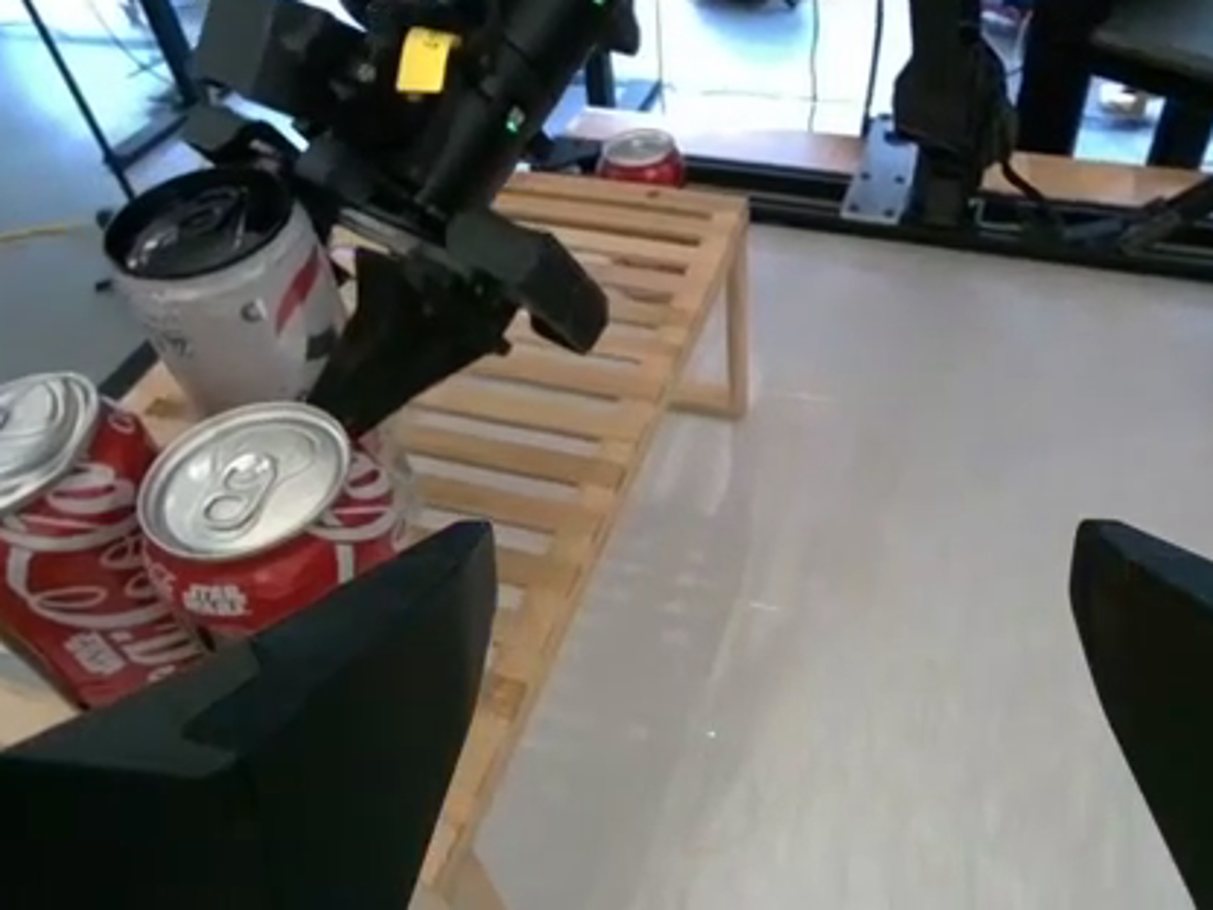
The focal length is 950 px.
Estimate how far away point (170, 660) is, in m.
0.289
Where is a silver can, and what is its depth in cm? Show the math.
Pixel: (217, 252)
Opposite edges: (146, 333), (320, 245)
Size in pixels = sqrt((320 - 146)**2 + (333 - 245)**2) = 195 px
Real size ~ 5.8 cm
Depth = focal length * real size / size in pixels = 950 * 5.8 / 195 = 28.3 cm
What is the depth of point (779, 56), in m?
2.787
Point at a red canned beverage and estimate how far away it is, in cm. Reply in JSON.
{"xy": [275, 503], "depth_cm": 23.8}
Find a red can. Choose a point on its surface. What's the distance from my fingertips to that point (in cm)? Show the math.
Where the fingertips would meet: pixel (775, 560), depth ~ 11.0 cm
Red can: pixel (637, 147), depth ~ 69.8 cm
Ahead = object depth - fingertip depth = 69.8 - 11.0 = 58.8 cm
Right of the fingertips ~ -4.8 cm
Down from the fingertips ~ -20.2 cm
Distance = sqrt(ahead**2 + right**2 + down**2) = sqrt(58.8**2 + (-4.8)**2 + (-20.2)**2) = 62.4 cm
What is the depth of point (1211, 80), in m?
0.892
